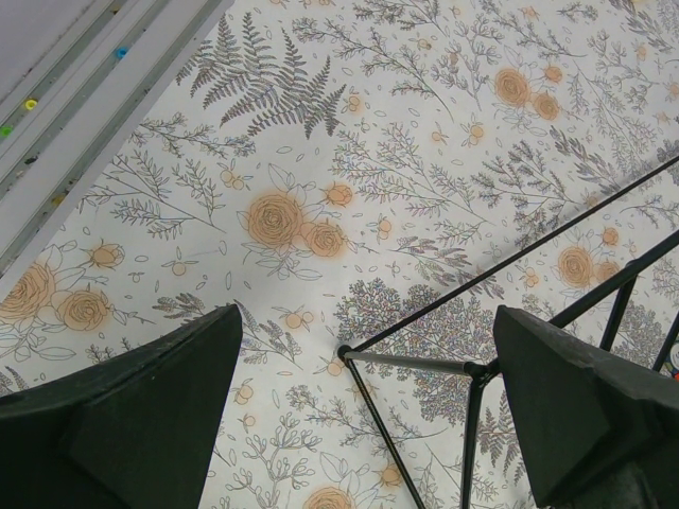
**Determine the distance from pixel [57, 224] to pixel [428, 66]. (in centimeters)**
32.4

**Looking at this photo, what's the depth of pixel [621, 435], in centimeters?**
7.2

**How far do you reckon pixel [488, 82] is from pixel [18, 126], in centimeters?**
39.0

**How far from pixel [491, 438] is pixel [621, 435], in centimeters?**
32.9

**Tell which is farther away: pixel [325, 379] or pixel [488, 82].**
pixel [488, 82]

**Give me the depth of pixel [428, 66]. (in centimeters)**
41.1

